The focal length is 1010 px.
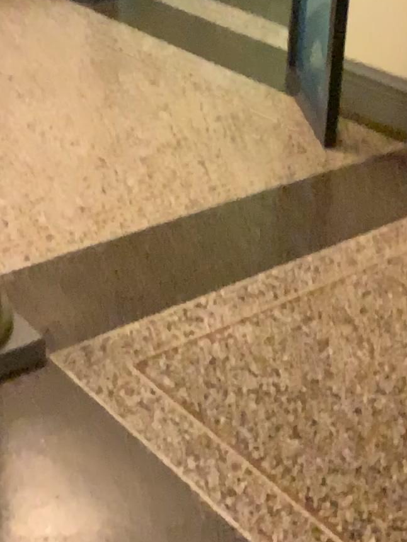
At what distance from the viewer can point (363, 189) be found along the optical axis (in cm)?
418

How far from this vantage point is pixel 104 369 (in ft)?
9.86

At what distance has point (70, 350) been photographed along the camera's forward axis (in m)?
3.09

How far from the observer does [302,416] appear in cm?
281

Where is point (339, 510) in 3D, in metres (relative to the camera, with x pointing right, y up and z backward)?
(0.34, -0.59, -2.49)

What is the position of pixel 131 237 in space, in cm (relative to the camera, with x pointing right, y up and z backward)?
(-26, 13, -374)

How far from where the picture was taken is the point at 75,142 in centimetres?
459

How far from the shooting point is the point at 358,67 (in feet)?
16.1

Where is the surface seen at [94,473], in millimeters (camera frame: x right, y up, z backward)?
(-280, -521, -2613)

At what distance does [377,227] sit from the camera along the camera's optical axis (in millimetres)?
3869

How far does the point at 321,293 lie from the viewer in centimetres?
341

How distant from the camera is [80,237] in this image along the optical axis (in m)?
3.73
